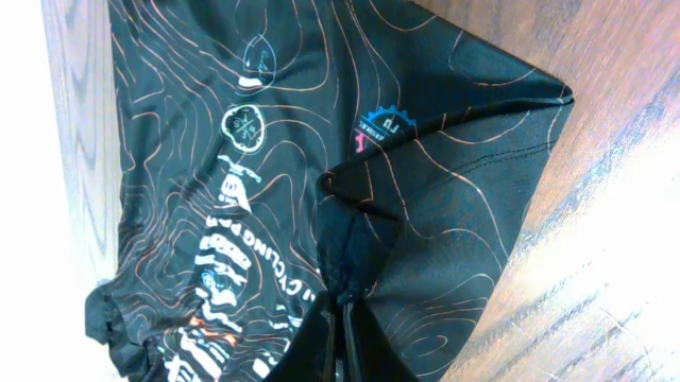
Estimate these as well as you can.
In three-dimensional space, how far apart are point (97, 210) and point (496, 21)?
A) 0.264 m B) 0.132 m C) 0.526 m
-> C
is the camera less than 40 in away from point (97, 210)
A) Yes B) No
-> A
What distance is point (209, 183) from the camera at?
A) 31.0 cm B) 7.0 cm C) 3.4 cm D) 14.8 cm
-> A
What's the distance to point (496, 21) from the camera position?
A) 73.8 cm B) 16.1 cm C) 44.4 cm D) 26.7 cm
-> B
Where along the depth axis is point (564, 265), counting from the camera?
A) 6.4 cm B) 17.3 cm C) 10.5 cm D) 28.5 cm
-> B
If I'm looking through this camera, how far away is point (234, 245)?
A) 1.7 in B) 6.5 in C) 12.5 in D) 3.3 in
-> C
